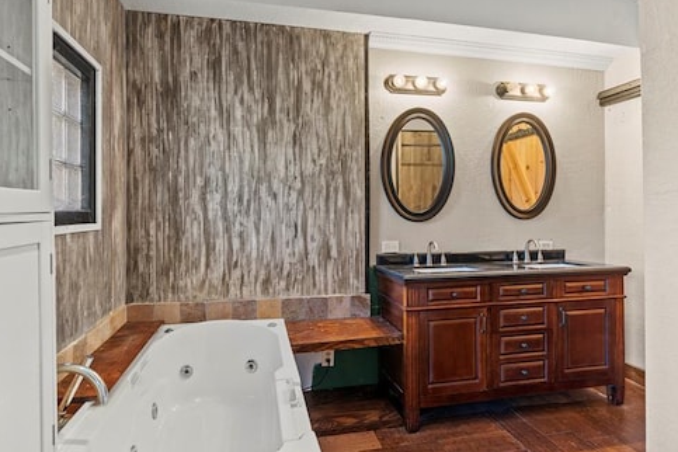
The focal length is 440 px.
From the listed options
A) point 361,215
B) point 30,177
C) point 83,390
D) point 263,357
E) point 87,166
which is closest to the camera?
point 30,177

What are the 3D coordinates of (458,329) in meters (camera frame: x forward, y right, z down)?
(2.78, 0.76, 0.65)

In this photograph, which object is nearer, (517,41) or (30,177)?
(30,177)

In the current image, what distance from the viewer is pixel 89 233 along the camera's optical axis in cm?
218

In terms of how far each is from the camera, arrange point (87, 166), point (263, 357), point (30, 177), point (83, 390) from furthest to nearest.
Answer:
point (263, 357)
point (87, 166)
point (83, 390)
point (30, 177)

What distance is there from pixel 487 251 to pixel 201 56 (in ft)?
8.47

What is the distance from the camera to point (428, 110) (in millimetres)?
3358

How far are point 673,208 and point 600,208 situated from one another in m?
2.68

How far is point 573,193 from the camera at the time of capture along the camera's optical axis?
3687 mm

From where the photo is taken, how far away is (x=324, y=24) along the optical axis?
2.93 m

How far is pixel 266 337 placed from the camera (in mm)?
2674

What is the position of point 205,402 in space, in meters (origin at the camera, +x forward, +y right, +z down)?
(2.59, -0.78, 1.03)

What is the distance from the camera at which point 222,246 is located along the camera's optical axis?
9.77ft

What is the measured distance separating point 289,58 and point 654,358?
2.64 meters

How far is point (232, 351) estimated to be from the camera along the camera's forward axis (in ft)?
8.93

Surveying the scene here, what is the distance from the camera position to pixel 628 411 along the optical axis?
2.91 metres

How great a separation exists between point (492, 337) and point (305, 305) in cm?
127

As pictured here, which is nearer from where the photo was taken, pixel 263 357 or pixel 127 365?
pixel 127 365

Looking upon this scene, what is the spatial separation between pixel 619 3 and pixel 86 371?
13.1ft

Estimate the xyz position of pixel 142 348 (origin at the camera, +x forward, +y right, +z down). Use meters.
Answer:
(2.34, -1.04, 0.65)

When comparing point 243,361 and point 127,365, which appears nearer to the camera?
point 127,365

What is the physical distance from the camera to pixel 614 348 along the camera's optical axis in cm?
301

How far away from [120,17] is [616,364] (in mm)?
3986
